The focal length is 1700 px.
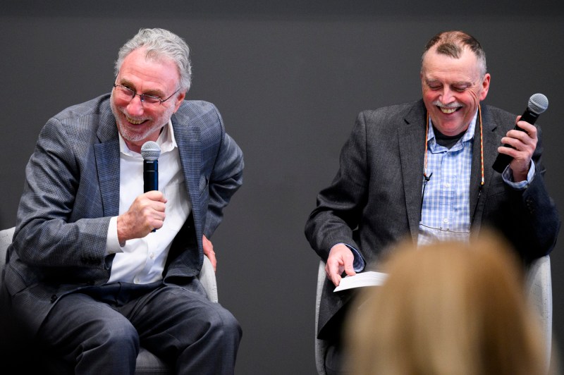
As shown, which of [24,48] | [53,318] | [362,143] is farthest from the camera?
[24,48]

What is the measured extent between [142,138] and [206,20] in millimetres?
2796

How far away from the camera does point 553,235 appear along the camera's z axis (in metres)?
6.04

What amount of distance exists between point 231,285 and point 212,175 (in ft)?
7.95

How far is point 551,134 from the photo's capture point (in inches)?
354

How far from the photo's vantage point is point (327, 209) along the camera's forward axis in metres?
6.66

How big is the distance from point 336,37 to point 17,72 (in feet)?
5.39

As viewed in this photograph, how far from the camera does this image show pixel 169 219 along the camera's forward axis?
615 centimetres

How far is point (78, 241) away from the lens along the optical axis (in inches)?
216

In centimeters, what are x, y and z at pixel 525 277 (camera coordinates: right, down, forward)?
(88, 32, 612)

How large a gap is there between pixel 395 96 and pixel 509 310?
6.57 metres

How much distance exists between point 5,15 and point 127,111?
290 cm

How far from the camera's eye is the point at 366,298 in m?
5.81

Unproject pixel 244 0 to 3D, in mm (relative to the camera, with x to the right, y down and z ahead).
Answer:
(-192, -952, 8625)

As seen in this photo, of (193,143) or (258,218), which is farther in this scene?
(258,218)

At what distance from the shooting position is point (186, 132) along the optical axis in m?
6.25

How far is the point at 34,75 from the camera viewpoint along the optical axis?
861 cm

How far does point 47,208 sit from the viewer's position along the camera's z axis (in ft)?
18.3

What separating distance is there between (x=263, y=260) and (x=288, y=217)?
0.87 ft

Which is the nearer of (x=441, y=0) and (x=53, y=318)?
(x=53, y=318)

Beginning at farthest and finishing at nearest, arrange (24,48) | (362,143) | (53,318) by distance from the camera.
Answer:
(24,48) > (362,143) > (53,318)

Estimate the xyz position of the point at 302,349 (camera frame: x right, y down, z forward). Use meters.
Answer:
(0.11, 0.86, 8.98)

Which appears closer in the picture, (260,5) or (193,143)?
(193,143)
